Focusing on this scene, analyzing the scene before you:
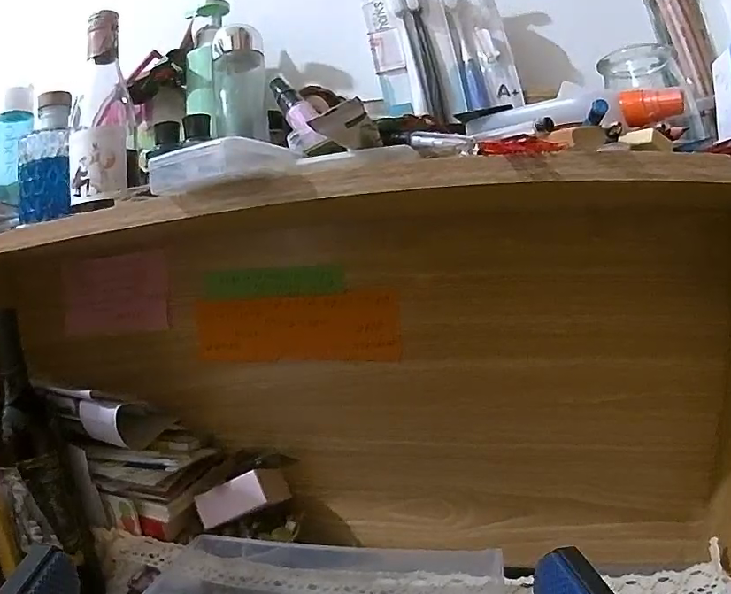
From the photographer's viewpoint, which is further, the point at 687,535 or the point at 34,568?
the point at 687,535

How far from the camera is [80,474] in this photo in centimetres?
43.4

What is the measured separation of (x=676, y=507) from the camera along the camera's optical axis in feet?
1.479

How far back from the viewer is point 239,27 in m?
0.396

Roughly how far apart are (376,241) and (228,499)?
0.275 m

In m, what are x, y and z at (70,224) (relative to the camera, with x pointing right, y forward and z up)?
(-0.187, 0.316, 0.054)

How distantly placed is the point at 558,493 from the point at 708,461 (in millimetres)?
159

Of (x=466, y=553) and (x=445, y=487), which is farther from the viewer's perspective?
(x=445, y=487)

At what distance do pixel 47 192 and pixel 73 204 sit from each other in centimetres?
3.5

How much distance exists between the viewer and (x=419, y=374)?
0.501 metres

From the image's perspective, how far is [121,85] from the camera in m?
0.367

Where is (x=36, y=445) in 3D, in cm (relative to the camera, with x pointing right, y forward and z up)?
(-28.1, 39.4, -11.8)

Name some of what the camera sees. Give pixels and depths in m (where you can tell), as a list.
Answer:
- dark wine bottle (35, 453): 0.392 m
- clear plastic box (482, 577)

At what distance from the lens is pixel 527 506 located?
487 mm

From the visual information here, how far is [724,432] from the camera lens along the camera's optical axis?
416mm

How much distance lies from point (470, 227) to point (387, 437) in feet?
0.698

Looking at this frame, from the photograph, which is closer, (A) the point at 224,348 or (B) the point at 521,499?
(B) the point at 521,499

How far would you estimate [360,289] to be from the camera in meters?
0.506
